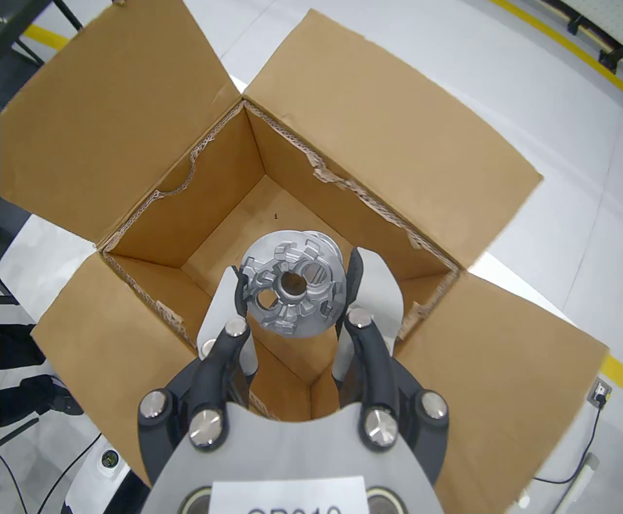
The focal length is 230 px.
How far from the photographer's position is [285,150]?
278 mm

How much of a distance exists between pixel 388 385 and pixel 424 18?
1.937m

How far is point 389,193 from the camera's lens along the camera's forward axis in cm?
23.9

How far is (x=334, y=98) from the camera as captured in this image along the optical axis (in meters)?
0.248

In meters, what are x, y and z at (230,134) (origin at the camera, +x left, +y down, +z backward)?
(0.092, -0.137, -0.277)

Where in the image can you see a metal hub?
[292,291]

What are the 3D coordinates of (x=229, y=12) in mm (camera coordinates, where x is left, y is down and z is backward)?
(439, -1340, -1242)

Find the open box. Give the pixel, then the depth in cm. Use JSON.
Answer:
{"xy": [218, 194], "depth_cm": 33.3}

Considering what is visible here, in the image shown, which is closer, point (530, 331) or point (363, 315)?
point (363, 315)

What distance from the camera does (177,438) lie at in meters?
0.065

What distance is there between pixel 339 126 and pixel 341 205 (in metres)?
0.087

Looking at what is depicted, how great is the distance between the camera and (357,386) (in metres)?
0.073

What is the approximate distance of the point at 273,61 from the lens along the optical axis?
257mm

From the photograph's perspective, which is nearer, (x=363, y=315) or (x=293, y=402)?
(x=363, y=315)

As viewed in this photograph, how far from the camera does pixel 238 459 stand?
0.050 m

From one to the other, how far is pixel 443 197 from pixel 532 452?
0.215 metres

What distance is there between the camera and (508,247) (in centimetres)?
102.5

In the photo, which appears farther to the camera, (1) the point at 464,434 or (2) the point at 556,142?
(2) the point at 556,142

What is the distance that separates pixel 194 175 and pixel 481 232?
31.8cm
